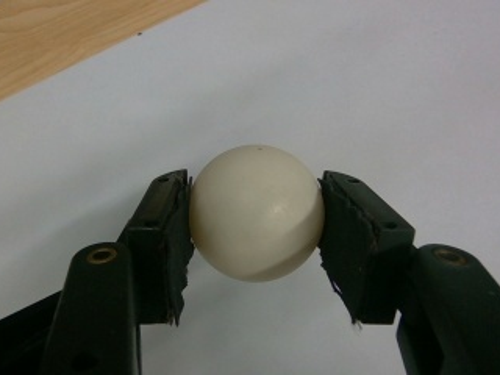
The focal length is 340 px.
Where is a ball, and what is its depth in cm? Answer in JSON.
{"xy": [257, 207], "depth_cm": 8.5}
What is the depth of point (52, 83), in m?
0.193
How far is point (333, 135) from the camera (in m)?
0.189
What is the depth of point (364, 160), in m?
0.185
